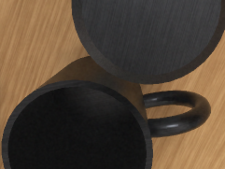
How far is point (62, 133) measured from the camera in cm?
24.7

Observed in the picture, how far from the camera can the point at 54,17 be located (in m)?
0.246

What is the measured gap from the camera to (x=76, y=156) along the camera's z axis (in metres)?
0.228

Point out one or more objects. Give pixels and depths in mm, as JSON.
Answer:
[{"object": "mug", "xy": [89, 135], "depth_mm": 257}, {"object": "can", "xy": [150, 6], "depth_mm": 111}]

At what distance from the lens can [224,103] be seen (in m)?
0.252
